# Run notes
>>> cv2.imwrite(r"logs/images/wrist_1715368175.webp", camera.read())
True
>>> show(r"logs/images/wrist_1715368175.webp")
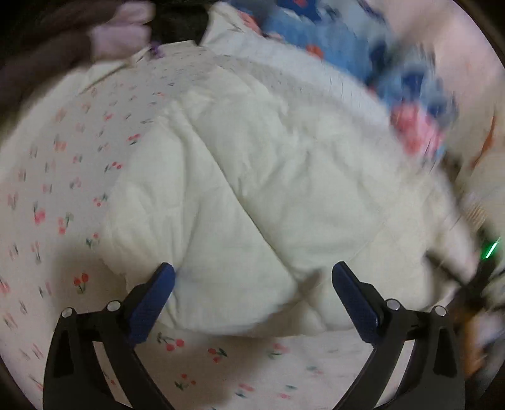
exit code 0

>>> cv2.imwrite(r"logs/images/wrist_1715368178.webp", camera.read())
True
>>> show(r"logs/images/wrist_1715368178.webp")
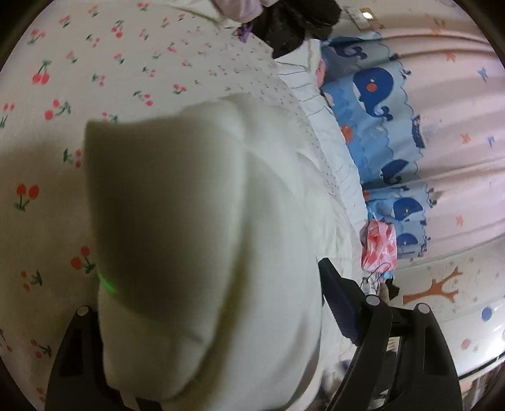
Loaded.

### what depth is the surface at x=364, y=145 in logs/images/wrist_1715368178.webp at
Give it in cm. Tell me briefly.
The surface at x=364, y=145 in logs/images/wrist_1715368178.webp sits about 85.2cm away.

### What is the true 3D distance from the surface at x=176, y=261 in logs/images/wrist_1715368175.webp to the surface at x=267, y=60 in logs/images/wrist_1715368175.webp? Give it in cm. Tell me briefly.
roughly 60.7cm

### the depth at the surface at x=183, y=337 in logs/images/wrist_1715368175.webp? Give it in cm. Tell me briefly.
Looks like 9.8cm.

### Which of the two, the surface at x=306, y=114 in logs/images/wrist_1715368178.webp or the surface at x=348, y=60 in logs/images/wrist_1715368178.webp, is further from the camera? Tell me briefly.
The surface at x=348, y=60 in logs/images/wrist_1715368178.webp is farther.

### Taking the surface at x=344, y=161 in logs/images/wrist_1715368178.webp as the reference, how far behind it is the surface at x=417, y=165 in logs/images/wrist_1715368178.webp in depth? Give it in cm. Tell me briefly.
It's 13.5cm deeper.

